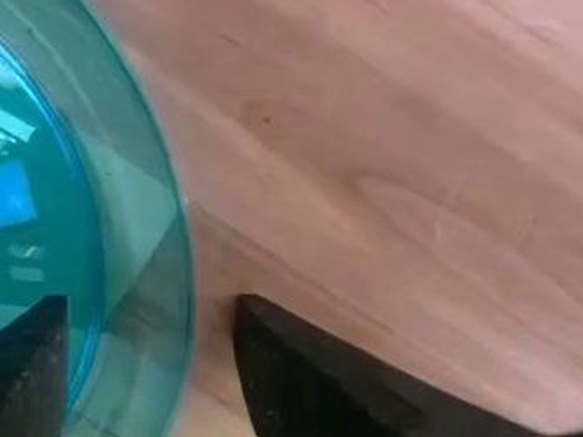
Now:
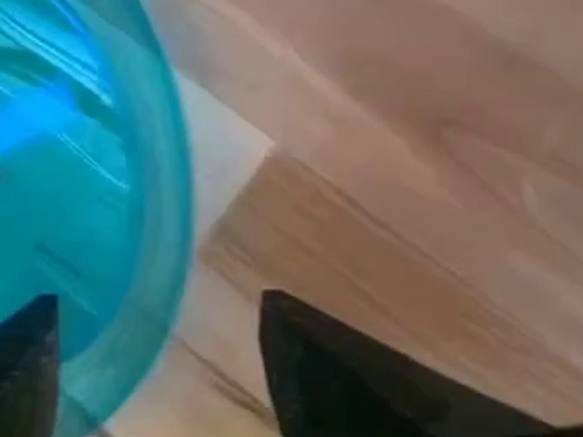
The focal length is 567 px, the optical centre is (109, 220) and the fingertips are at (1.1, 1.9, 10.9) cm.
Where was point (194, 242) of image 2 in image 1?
[100, 312]
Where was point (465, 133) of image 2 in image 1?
[379, 181]
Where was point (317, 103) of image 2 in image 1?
[229, 156]
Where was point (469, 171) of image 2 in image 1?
[383, 218]
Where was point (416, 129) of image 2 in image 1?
[330, 179]
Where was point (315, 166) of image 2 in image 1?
[229, 220]
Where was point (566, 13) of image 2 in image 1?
[466, 59]
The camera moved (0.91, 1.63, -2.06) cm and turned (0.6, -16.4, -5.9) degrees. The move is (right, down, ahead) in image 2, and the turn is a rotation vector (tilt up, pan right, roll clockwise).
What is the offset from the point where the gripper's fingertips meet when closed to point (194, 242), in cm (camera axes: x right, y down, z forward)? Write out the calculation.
Match in image 1: (100, 312)
Lens distortion: small
Corrected for the turn = (100, 312) rotated by (-0.6, 16.4, 5.9) degrees = (256, 329)
Disparity in y = 329 - 242 = 87 px
Pixels from centre = 329 - 220 = 109 px
Depth = (focal length · move down - pixels from centre · move ahead) / disparity = (567 · 1.63 - 109 · (-2.06)) / 87 = (924.21 - (-224.54)) / 87 = 1148.75 / 87 = 13.2 cm
Right of the camera = (x - centre x) · depth / focal length = (194 - 109) · 13.2 / 567 = 2.0 cm
Down from the camera = (y - centre y) · depth / focal length = (242 - 220) · 13.2 / 567 = 0.5 cm
From the fingertips = (right, down, depth) - fingertips = (2.0, 0.5, 13.2) - (1.1, 1.9, 10.9) = (0.9, -1.4, 2.3) cm
Would closing now pinch that exact spot? no
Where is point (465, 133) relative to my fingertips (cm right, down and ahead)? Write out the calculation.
Match in image 1: (379, 181)
Lens distortion: small
Corrected for the turn = (379, 181) rotated by (-0.6, 16.4, 5.9) degrees = (620, 223)
Disparity in x = 620 - 465 = 155 px
Pixels from centre = 620 - 109 = 511 px
Depth = (focal length · move right - pixels from centre · move ahead) / disparity = (567 · 0.91 - 511 · (-2.06)) / 155 = (515.97 - (-1052.66)) / 155 = 1568.63 / 155 = 10.1 cm
Right of the camera = (x - centre x) · depth / focal length = (465 - 109) · 10.1 / 567 = 6.3 cm
Down from the camera = (y - centre y) · depth / focal length = (133 - 220) · 10.1 / 567 = -1.5 cm
From the fingertips = (right, down, depth) - fingertips = (6.3, -1.5, 10.1) - (1.1, 1.9, 10.9) = (5.2, -3.4, -0.8) cm
Would closing now pinch that exact spot? no
